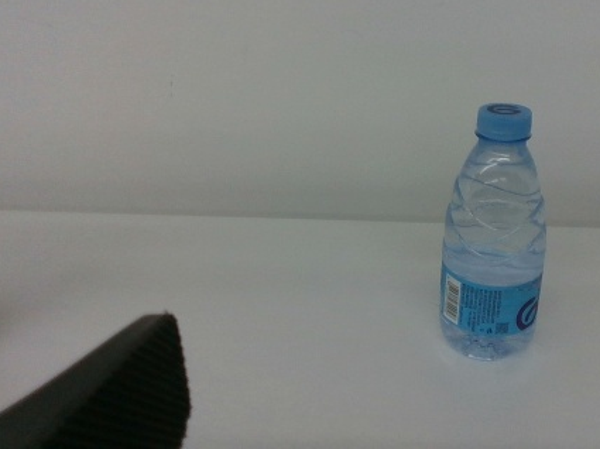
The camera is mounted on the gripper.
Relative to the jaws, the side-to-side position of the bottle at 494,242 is 2.1 in to the right.
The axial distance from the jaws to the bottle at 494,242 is 9.4 in.
